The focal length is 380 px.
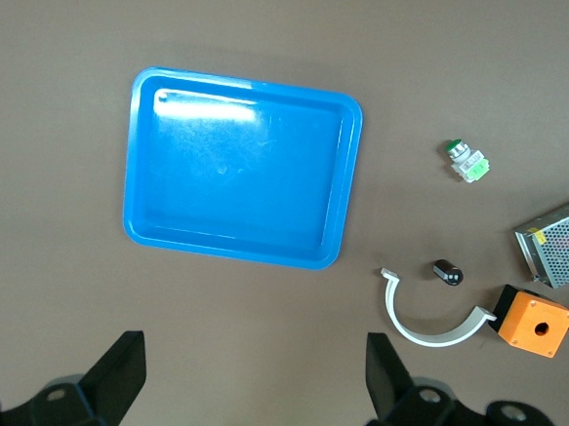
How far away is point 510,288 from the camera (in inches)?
23.93

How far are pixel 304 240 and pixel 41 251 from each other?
0.429 m

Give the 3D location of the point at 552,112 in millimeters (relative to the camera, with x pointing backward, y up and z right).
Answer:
(-566, 150, 401)

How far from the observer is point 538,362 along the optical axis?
64.4 cm

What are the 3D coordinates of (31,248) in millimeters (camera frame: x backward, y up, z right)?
(-606, -57, -412)

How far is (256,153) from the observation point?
577mm

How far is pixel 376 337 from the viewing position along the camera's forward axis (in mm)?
146

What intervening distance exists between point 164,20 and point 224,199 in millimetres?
274

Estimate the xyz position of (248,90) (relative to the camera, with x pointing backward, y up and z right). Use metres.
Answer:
(-0.539, 0.176, -0.052)

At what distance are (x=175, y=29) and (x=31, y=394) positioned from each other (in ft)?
2.177

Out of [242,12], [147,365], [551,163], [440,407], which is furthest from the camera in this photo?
[147,365]

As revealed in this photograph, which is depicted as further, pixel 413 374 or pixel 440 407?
pixel 413 374

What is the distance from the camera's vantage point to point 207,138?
572mm

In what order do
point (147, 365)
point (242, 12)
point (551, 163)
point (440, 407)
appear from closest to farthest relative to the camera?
1. point (440, 407)
2. point (242, 12)
3. point (551, 163)
4. point (147, 365)

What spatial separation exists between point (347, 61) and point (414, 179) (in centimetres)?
20.4

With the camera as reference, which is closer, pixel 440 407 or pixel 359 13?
pixel 440 407

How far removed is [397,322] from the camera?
0.607 m

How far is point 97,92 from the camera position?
1.837 feet

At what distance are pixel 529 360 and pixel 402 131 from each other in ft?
1.475

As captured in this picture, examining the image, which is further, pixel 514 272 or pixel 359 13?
pixel 514 272

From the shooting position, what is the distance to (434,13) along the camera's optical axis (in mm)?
539

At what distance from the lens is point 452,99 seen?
1.845 feet

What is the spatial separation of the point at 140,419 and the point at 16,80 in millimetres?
597
